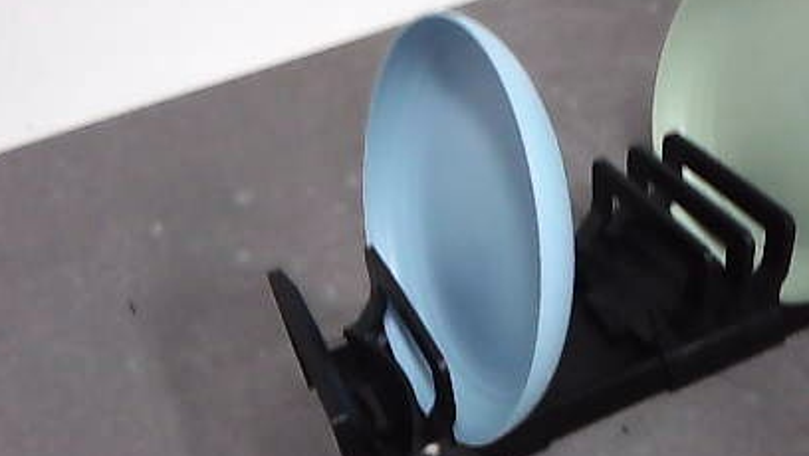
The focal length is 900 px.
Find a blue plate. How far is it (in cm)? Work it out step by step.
Position in the image: (466, 205)
Edges: (427, 16), (510, 428)
Apparent size = √((510 − 427)² + (428 − 16)²) = 420 px
Physical size ≈ 18.9 cm
Depth = focal length × physical size / apparent size = 900 × 18.9 / 420 = 40.5 cm
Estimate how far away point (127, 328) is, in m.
0.56
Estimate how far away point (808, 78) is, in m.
0.48
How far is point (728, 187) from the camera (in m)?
0.46
